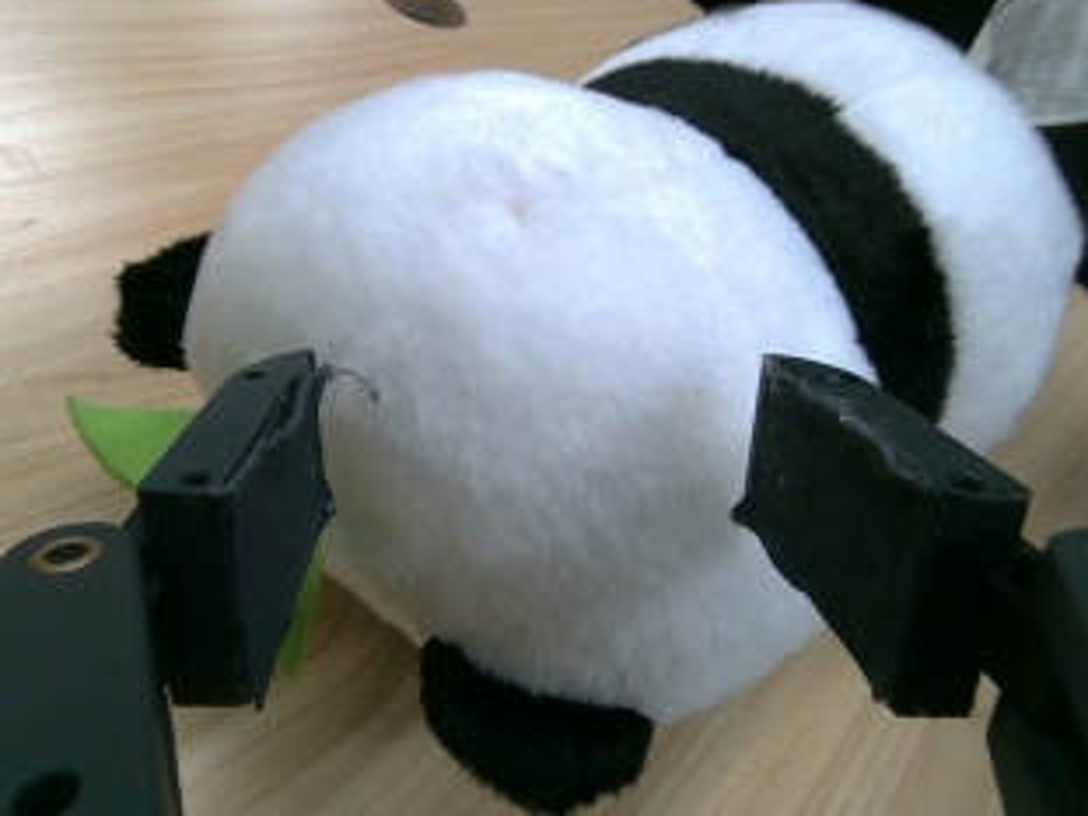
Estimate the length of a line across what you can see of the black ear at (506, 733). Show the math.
Actual size ~ 3.9 cm
Endpoints: (425, 703), (632, 780)
Apparent size = sqrt((632 - 425)**2 + (780 - 703)**2) = 221 px
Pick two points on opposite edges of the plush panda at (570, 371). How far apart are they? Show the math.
Actual size ~ 17.9 cm
Endpoints: (329, 568), (956, 58)
Apparent size = sqrt((956 - 329)**2 + (568 - 58)**2) = 808 px
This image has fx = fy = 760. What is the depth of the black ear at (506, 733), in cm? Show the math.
Distance from the camera = focal length * actual size / apparent size = 760 * 3.9 / 221 = 13.4 cm
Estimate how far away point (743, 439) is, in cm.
13.4
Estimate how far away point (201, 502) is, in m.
0.068
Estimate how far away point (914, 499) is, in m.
0.070
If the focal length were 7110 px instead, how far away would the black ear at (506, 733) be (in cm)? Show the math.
Distance from the camera = focal length * actual size / apparent size = 7110 * 3.9 / 221 = 125.5 cm
